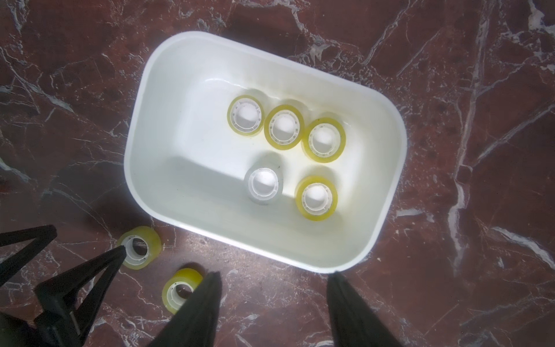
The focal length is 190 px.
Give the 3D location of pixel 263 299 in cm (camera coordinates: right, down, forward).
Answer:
(-1.2, 15.8, 25.8)

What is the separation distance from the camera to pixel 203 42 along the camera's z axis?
0.174 meters

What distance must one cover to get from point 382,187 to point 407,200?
8.8 centimetres

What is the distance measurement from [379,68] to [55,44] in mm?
393

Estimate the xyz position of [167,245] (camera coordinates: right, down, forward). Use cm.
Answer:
(-13.7, 9.2, 25.5)

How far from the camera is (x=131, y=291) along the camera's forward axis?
0.261 metres

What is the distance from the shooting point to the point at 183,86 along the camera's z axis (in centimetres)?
21.9

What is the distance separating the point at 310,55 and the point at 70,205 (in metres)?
0.352

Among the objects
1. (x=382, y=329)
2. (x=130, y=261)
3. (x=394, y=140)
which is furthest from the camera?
(x=130, y=261)

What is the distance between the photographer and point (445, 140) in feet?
0.780

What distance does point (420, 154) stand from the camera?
0.787 feet

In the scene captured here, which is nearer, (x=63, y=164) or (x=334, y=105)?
(x=334, y=105)

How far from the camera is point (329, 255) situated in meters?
0.198

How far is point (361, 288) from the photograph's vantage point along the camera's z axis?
255 mm

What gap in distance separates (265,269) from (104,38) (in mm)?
332

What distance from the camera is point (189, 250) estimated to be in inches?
10.02

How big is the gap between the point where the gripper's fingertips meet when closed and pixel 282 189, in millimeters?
139

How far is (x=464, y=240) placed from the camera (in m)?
0.248

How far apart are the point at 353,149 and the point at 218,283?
204mm

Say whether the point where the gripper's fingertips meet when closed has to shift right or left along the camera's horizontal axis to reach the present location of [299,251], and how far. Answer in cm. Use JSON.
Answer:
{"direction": "right", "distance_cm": 2.6}

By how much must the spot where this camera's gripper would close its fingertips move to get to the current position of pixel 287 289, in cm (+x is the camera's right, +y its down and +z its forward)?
(1.8, 9.5, 16.1)

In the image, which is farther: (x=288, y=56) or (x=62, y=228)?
(x=62, y=228)

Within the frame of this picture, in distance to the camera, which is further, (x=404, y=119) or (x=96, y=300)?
(x=404, y=119)

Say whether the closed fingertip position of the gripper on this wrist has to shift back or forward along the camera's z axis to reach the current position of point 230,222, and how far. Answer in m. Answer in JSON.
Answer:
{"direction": "forward", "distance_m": 0.118}

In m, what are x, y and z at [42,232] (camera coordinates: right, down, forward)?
(-0.262, 0.066, 0.221)

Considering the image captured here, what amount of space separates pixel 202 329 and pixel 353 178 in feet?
0.690

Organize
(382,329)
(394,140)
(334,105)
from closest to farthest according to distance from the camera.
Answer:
(382,329)
(394,140)
(334,105)
